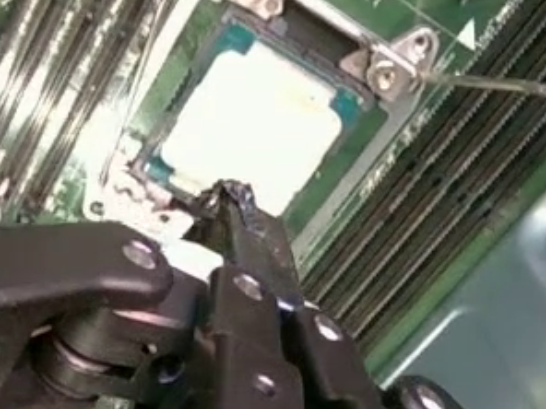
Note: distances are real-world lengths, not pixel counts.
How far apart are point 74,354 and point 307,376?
0.04 metres

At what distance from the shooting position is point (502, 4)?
0.22 m

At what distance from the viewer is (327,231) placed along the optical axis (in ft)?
0.80

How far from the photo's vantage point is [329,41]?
218 millimetres

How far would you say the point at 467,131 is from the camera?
0.23 m

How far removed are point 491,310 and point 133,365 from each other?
0.16m

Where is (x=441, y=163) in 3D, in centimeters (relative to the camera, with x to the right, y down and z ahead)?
(5.1, -1.2, 23.7)

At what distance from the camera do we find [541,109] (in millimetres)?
231

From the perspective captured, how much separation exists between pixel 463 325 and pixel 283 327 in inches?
5.31

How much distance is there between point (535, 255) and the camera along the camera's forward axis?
9.44 inches

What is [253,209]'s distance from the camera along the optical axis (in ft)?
0.55

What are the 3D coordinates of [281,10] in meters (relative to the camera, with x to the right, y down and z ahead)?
(0.002, -0.054, 0.213)

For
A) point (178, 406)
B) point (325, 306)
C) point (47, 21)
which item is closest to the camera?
point (178, 406)

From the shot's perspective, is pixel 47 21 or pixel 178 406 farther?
pixel 47 21

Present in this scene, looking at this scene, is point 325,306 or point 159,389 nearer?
point 159,389

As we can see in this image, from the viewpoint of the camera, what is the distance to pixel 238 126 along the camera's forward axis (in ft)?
0.72

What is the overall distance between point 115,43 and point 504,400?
0.499 feet

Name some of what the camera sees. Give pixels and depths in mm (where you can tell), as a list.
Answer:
- thin wire lever [519,87]
- cpu [251,124]: 220 mm
